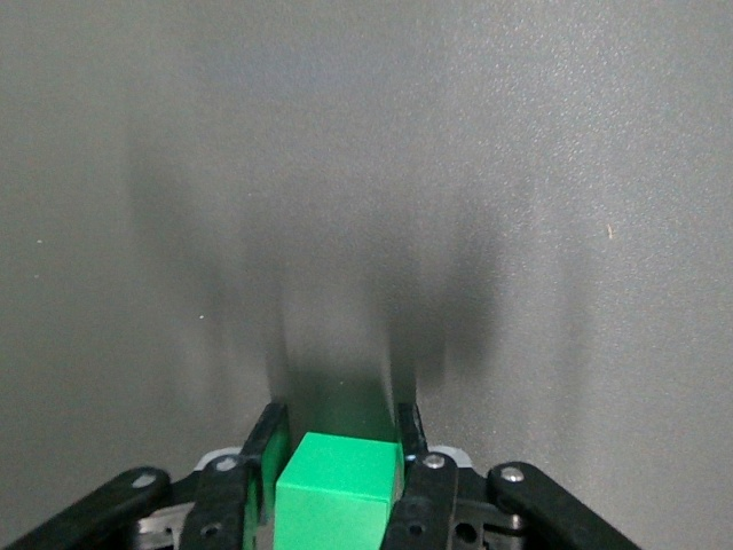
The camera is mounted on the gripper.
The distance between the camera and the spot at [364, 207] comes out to 15 centimetres.
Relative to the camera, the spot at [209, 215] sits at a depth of 16 centimetres.
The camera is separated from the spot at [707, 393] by 14 centimetres.
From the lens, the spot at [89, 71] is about 16 centimetres away.
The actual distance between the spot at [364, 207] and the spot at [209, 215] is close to 6 centimetres.
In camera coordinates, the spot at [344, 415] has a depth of 16 centimetres.
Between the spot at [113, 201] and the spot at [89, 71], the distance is 5 centimetres.
